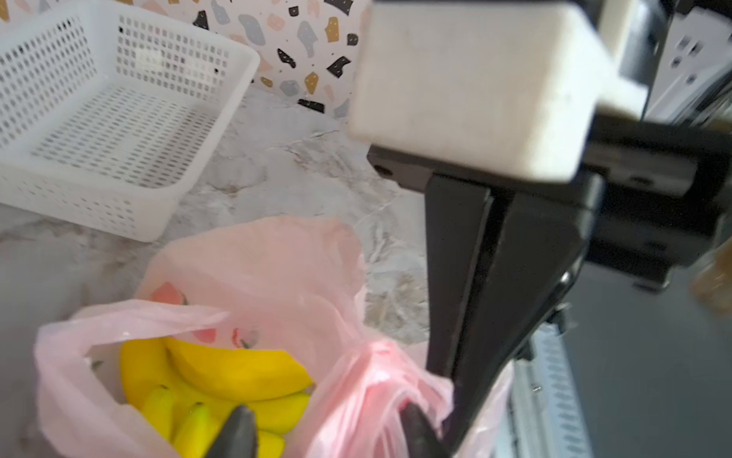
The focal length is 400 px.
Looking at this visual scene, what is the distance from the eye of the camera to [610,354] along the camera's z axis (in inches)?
22.46

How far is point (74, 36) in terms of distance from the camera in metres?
0.487

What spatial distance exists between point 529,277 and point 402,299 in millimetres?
382

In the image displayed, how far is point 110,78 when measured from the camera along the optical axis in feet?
1.828

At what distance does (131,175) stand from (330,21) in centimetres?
42.1

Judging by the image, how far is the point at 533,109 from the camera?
5.5 centimetres

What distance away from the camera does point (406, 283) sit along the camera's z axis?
1.697ft

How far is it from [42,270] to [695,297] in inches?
37.62

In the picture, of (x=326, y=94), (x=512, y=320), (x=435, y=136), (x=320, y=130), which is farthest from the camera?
(x=326, y=94)

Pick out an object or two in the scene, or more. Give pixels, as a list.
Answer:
- yellow banana [234,371]

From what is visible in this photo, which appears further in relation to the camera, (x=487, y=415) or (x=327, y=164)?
(x=327, y=164)

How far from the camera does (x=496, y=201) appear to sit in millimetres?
127

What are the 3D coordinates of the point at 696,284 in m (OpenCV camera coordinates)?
(0.563, 0.086, 0.753)

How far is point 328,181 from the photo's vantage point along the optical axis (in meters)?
0.597

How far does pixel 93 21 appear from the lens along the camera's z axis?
0.515 meters

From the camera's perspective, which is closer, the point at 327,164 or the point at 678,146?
the point at 678,146

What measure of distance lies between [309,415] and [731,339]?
84.5 centimetres

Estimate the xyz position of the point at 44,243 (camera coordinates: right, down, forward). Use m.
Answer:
(-0.320, 0.013, 0.371)
